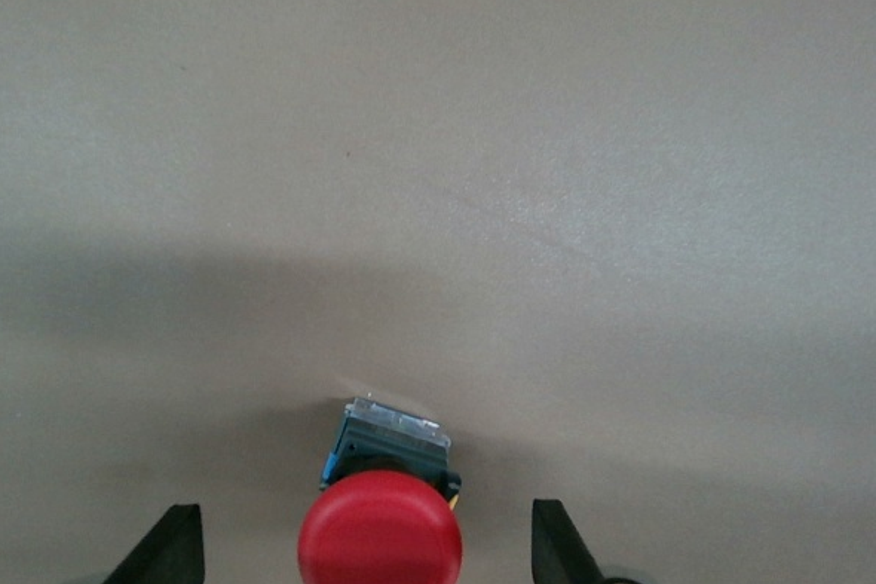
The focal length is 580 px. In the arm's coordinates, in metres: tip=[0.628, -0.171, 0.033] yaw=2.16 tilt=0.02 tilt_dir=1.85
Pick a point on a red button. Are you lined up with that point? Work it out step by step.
Red button: pixel (379, 538)
Where the gripper would land: (369, 516)
Error right in the picture ≈ 0.004 m
Error up in the picture ≈ 0.010 m, ignoring height (the point only appears below the landing spot because of the viewpoint)
Picture right, in the arm's axes = (cos(yaw), sin(yaw)) = (cos(2.16), sin(2.16)) = (-0.556, 0.831)
Picture up, in the arm's axes = (-sin(yaw), cos(yaw)) = (-0.831, -0.556)
Move = error right * picture right + error up * picture up = 0.004 * (-0.556, 0.831) + 0.010 * (-0.831, -0.556) = (-0.011, -0.002) m
New position = tip + move = (0.628, -0.171) + (-0.011, -0.002) = (0.617, -0.173) m
Distance to move = sqrt((-0.011)^2 + (-0.002)^2) = 0.011 m
Lined up (within 0.02 m)? 0.011 < 0.02, so yes
